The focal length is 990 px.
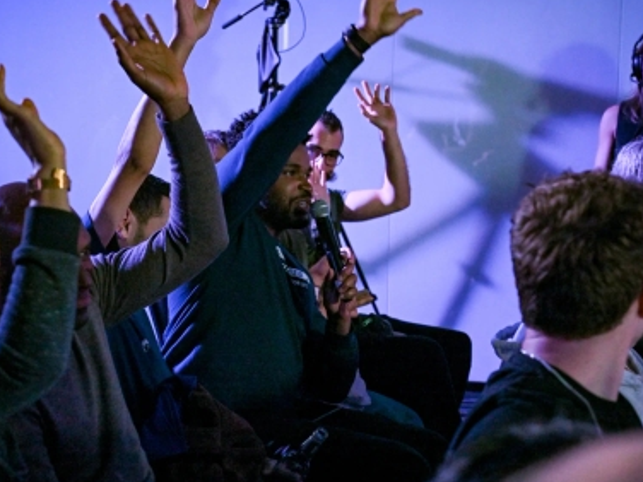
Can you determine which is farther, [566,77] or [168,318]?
[566,77]

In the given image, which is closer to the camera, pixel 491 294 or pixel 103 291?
pixel 103 291

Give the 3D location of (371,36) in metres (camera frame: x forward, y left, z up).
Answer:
(2.24, -0.11, 0.46)

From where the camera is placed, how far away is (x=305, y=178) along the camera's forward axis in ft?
8.66

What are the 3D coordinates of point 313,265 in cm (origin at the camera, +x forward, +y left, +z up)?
(329, 3, -8)

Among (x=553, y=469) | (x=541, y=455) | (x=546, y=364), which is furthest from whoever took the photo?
(x=546, y=364)

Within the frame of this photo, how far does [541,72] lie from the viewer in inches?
184

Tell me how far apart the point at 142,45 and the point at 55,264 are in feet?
2.36

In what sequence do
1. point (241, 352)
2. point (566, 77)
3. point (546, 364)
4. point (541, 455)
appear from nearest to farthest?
point (541, 455), point (546, 364), point (241, 352), point (566, 77)

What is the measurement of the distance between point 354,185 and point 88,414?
3.30 meters

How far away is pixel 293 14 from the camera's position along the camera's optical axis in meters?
4.81

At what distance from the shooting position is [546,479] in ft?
1.59

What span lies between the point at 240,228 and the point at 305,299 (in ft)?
1.06

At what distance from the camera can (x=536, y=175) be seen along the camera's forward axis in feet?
15.5

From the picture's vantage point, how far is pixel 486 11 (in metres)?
4.70

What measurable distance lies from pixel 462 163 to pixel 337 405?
8.08ft

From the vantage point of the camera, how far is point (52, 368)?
1.24 meters

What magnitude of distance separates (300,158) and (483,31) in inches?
91.9

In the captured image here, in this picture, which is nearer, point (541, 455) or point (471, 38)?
point (541, 455)

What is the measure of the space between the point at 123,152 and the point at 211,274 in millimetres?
357

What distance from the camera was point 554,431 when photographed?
96cm

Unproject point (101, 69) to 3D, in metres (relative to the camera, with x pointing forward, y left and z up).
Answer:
(4.86, 1.08, 0.85)

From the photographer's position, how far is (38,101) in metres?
4.85
